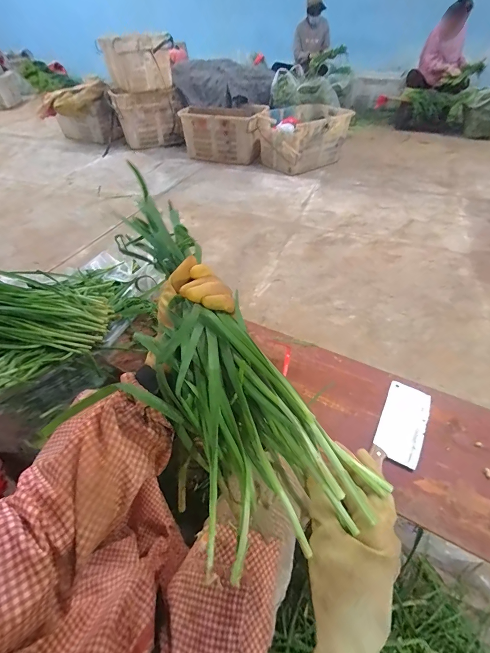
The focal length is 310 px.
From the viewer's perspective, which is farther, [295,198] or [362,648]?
[295,198]

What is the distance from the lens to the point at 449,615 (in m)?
0.662

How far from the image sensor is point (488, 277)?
1.572 meters

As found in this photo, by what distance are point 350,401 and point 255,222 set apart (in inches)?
62.79

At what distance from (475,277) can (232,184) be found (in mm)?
1760

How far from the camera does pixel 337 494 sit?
255mm

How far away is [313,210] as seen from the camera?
2087mm

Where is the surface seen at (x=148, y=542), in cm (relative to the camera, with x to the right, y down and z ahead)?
(-16.2, 36.1, 52.0)

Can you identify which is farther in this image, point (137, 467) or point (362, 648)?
point (137, 467)

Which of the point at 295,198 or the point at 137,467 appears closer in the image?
the point at 137,467

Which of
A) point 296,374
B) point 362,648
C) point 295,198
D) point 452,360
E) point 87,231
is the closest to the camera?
point 362,648

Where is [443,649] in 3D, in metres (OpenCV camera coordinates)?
(0.398, 0.647, 0.624)

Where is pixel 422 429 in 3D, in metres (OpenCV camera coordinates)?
(0.351, 0.204, 0.616)

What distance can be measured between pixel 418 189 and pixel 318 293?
1.516 meters

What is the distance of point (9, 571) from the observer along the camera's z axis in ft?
0.788

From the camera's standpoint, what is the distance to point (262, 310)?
1402 millimetres

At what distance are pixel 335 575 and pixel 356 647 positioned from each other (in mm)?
41

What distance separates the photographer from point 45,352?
2.097ft

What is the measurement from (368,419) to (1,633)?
1.935ft

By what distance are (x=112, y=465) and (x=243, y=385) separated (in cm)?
14.2

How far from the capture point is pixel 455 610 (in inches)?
26.25

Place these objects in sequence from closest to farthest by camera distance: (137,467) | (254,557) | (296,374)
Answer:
(137,467)
(254,557)
(296,374)

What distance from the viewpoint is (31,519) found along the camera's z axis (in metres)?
0.256
